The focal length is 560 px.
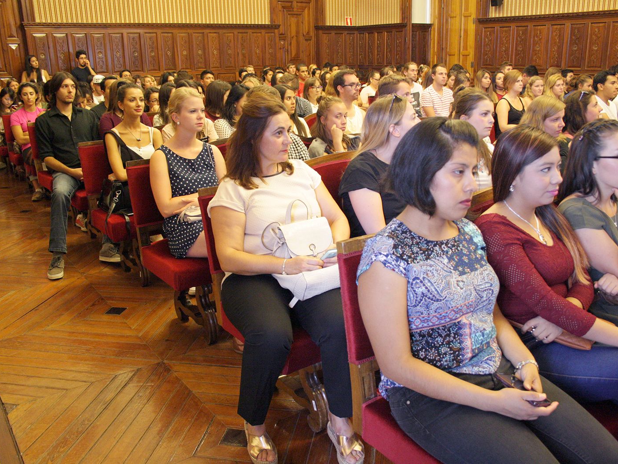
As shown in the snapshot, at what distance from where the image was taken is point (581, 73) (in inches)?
426

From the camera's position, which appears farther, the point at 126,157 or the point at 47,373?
the point at 126,157

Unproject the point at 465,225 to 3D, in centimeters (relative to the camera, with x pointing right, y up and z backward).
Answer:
(46, 2, -162)

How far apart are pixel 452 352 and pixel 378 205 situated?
3.09 ft

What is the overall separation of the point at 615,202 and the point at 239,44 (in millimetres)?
12095

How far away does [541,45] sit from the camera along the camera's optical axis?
444 inches

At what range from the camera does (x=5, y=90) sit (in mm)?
7009

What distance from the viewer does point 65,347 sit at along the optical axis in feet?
9.62

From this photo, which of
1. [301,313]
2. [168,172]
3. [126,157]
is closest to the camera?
[301,313]

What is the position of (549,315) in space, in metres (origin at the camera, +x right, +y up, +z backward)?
(0.72, -0.25, -1.66)

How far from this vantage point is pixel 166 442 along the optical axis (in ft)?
7.17

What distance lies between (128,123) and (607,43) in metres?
9.90

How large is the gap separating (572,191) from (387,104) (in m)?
0.87

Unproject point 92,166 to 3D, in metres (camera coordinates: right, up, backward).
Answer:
(-1.48, 0.45, -3.85)

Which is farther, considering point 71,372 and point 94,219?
point 94,219

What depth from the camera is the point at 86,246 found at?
4543 millimetres

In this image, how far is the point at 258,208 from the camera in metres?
2.18

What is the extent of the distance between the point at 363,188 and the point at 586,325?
3.25 ft

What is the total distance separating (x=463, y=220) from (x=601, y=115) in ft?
14.6

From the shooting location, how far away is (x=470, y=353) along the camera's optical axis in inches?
57.9

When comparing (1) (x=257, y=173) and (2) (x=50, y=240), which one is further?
(2) (x=50, y=240)

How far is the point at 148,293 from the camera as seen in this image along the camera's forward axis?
3.63 meters

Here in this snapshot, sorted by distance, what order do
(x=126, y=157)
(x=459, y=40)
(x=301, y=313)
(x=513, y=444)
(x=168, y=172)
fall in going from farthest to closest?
(x=459, y=40) → (x=126, y=157) → (x=168, y=172) → (x=301, y=313) → (x=513, y=444)
